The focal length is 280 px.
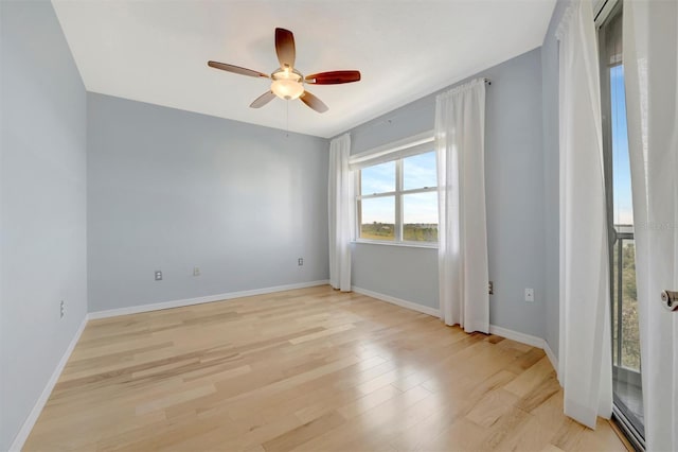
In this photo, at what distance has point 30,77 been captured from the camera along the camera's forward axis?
1620 mm

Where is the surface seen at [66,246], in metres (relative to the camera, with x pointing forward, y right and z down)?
(2.37, -2.29, 0.17)

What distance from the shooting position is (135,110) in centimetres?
352

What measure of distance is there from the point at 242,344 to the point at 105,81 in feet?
10.2

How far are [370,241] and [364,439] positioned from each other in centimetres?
304

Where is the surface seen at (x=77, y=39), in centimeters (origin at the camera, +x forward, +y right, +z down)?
(231, -213, -152)

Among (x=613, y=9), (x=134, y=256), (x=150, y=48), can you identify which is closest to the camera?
(x=613, y=9)

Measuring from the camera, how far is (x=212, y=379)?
1.99 meters

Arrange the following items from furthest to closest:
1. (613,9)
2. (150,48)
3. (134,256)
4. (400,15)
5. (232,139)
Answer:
(232,139) > (134,256) > (150,48) > (400,15) > (613,9)

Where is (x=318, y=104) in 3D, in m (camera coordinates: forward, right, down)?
(2.76, -0.20, -1.18)

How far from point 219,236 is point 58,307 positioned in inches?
81.5

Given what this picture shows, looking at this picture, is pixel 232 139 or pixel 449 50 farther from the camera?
pixel 232 139

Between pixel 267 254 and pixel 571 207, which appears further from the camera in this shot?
pixel 267 254

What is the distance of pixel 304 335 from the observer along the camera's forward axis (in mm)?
2754

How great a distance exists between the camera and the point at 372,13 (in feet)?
6.66

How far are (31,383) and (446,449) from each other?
2.22m

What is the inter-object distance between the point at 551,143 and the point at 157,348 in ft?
12.0

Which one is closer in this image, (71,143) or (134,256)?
(71,143)

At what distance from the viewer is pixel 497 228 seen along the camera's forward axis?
8.87 ft

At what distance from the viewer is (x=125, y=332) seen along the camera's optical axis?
2859 mm

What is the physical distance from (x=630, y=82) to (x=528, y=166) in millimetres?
1628

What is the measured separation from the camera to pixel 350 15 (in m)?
2.04

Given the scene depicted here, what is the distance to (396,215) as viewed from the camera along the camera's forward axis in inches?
153
